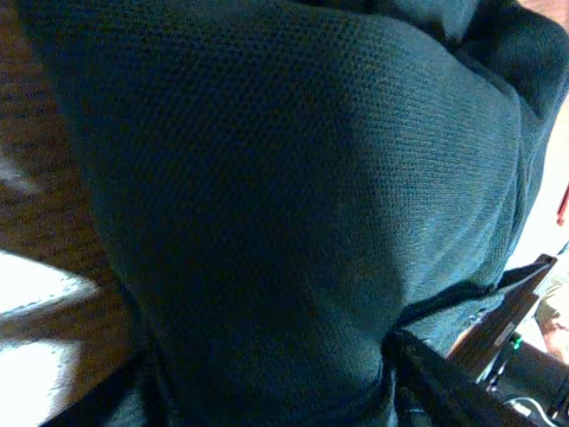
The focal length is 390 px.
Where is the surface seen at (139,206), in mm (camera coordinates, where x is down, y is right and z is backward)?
(-1, -26, -69)

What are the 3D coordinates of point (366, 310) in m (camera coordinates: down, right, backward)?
(0.021, 0.018, -0.085)

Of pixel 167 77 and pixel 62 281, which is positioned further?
pixel 62 281

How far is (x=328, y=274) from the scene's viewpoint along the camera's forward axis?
0.08 metres

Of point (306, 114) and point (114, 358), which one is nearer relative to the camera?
point (306, 114)

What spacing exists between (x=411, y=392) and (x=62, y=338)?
8.2 cm

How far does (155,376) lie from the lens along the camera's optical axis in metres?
0.08

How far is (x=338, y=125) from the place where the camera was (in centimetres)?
7.3

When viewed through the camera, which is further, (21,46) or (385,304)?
(385,304)

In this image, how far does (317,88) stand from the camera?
0.07 metres

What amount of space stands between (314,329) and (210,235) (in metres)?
0.03

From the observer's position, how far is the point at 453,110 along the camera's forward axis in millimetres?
96

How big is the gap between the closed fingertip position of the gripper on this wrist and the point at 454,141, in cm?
6.8

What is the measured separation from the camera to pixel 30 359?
8.9cm

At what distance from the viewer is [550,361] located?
1.283 feet

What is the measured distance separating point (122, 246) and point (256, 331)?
3.1 centimetres

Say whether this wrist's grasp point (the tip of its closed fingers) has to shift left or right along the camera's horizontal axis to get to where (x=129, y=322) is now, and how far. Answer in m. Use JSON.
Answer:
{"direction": "left", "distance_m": 0.041}

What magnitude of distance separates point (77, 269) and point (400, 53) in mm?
85

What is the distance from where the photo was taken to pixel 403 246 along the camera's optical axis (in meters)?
0.09

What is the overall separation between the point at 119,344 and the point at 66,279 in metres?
0.03

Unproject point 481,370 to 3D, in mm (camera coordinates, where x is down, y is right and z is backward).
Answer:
(156, 196, -379)

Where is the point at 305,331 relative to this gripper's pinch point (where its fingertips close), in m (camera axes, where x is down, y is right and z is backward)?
(-0.010, 0.005, 0.017)

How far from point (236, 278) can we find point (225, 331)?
11 mm

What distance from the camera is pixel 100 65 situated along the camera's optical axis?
6.3 centimetres

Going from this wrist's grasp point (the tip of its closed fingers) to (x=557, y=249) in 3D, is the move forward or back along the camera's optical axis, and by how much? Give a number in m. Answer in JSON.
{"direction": "forward", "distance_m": 0.523}
